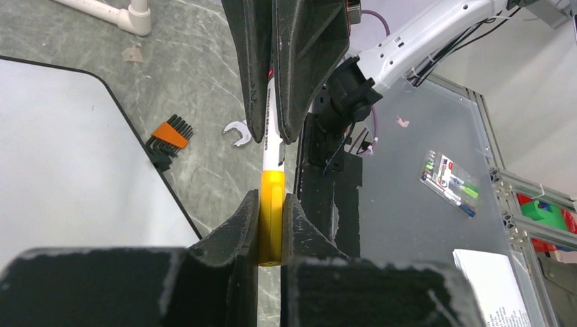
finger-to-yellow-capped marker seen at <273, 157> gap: 27 mm
